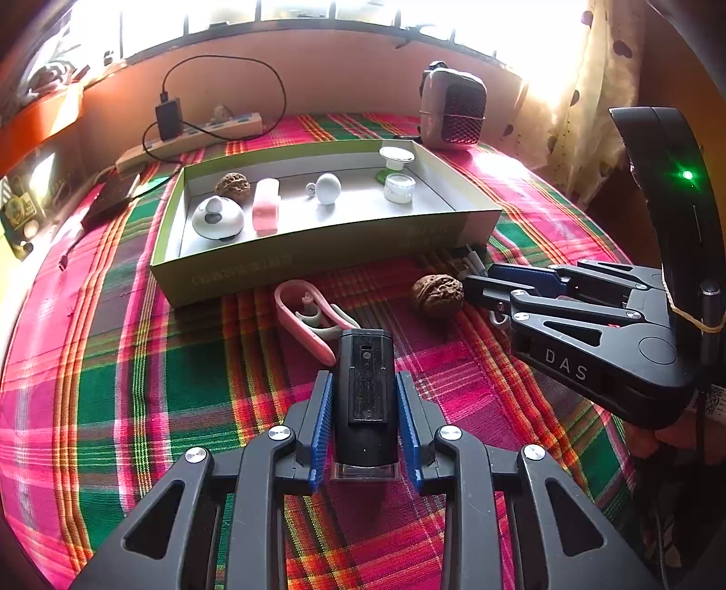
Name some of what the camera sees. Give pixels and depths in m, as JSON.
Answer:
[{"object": "tray", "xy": [318, 259], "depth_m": 0.161}]

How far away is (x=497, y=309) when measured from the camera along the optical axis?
0.463 feet

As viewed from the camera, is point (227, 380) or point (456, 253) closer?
point (227, 380)

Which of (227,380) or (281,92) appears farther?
(281,92)

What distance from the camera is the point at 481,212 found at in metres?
0.183

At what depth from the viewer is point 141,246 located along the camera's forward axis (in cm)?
17.9

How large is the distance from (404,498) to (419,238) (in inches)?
5.99

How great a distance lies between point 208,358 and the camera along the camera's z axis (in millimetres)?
130

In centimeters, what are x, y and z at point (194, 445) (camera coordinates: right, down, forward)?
(-7.8, 6.3, 10.1)

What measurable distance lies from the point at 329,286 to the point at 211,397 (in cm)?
9.3

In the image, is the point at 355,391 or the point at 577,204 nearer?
the point at 355,391

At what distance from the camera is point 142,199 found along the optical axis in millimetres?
227

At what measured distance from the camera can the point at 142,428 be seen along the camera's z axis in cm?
9.9

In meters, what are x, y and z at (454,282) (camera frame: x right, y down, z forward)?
(0.051, -0.015, 0.150)

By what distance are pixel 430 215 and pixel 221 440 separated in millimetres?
172

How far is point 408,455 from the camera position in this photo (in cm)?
7.9

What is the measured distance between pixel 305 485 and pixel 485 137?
84.8 centimetres

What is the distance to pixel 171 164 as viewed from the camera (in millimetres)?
292
